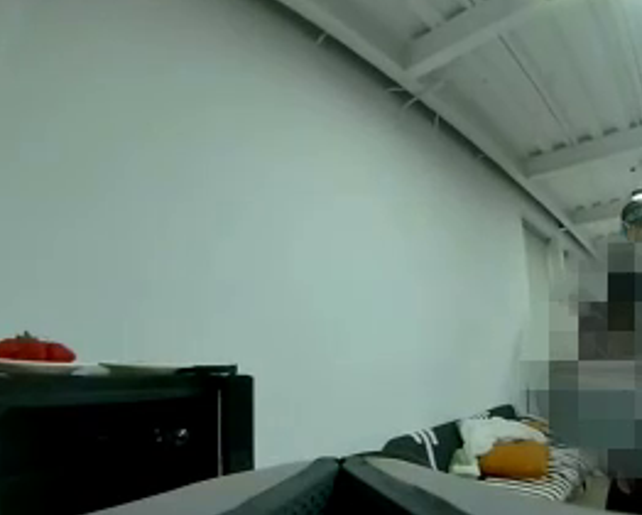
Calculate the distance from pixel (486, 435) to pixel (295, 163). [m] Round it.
1.8
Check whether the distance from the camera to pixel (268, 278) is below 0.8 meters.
Nope.
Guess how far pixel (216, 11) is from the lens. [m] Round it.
1.4
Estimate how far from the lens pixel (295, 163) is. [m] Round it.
1.5
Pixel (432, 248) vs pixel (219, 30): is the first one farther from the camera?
Yep.
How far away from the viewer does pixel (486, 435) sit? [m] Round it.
1.8
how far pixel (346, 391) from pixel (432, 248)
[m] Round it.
1.0
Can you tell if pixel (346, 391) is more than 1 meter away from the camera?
Yep.
